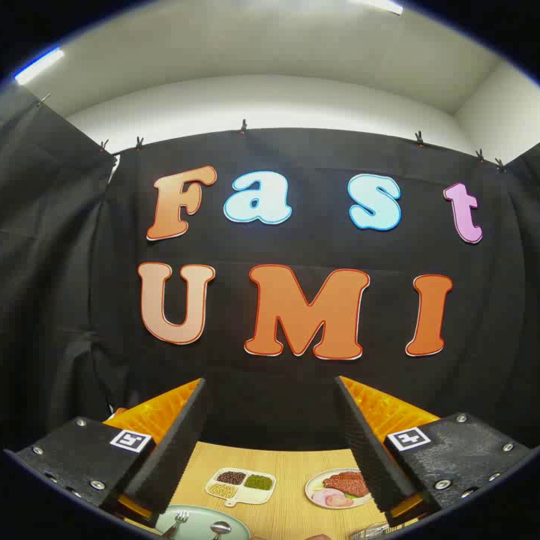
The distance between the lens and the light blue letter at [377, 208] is 0.711 m.
